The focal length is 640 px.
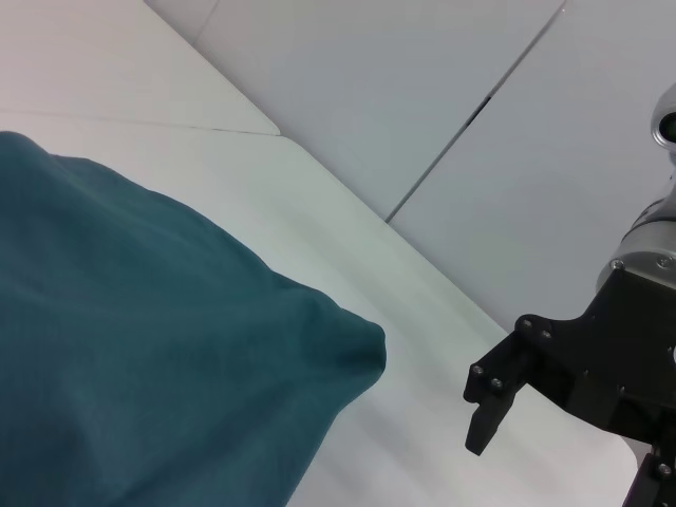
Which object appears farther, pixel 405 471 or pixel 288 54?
pixel 288 54

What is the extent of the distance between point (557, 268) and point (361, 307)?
318 mm

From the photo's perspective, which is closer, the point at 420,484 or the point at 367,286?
the point at 420,484

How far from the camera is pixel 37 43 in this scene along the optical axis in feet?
1.93

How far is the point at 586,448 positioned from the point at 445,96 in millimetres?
437

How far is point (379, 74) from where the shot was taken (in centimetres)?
83.4

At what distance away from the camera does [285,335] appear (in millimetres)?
361

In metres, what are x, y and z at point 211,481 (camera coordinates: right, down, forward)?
(-0.045, 0.084, 0.245)

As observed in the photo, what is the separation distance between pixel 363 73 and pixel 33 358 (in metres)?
0.69

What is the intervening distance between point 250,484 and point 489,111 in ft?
2.09

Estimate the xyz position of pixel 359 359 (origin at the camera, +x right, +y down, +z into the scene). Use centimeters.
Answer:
(1.7, 6.2, 39.4)

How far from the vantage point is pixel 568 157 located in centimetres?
76.1

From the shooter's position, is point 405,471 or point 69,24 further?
point 69,24

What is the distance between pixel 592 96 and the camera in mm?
742

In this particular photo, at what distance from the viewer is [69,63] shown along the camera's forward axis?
598 mm

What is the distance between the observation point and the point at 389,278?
69.1 centimetres

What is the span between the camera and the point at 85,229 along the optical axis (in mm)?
322
